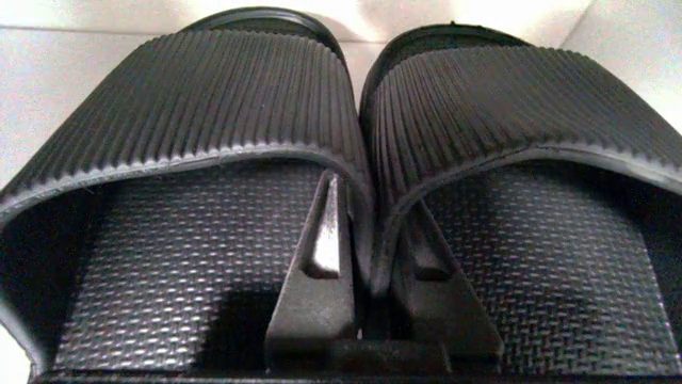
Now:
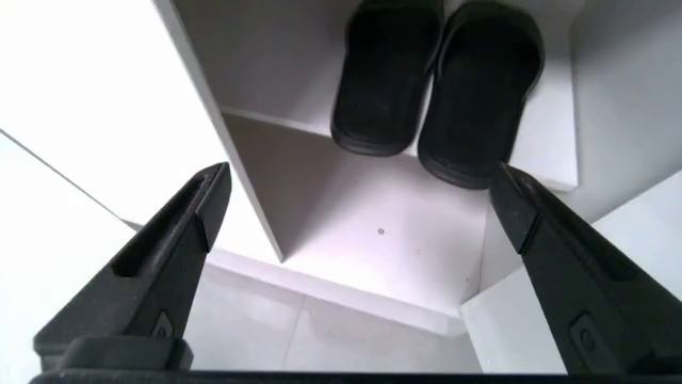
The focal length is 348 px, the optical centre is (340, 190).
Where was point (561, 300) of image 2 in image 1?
on the gripper
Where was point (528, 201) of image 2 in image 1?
on the gripper
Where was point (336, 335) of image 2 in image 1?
out of view
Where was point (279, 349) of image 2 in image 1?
out of view
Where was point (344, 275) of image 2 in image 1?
out of view
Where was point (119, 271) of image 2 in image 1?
on the gripper
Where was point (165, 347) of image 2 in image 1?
on the gripper
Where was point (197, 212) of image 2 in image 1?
on the gripper
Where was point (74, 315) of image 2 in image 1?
on the gripper
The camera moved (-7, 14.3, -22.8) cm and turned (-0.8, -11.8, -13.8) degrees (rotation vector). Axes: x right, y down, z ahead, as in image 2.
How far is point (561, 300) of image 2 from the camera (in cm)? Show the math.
In image 1: it moves with the camera, so can't triangulate
Depth ~ 8.8 cm
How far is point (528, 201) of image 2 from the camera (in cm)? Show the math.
In image 1: it moves with the camera, so can't triangulate
Depth ~ 10.3 cm
